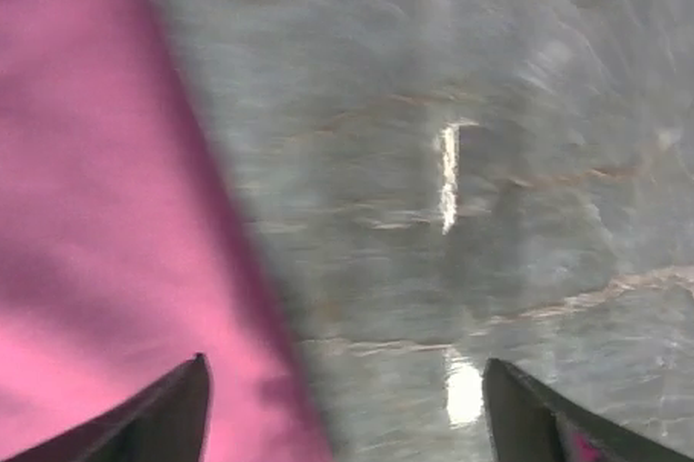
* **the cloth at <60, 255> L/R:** Left
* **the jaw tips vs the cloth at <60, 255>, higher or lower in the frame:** Lower
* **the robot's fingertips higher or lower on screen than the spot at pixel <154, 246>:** Lower
